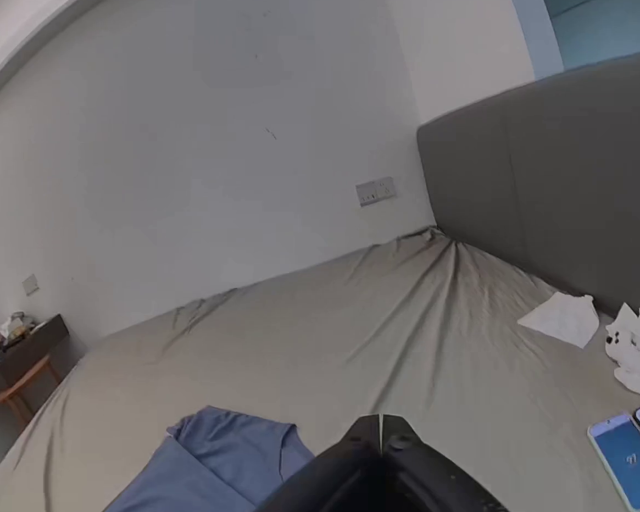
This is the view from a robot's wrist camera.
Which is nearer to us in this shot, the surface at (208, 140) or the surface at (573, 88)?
surface at (573, 88)
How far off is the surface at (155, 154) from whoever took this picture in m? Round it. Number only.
1.4
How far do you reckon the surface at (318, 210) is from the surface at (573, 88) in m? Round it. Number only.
1.2
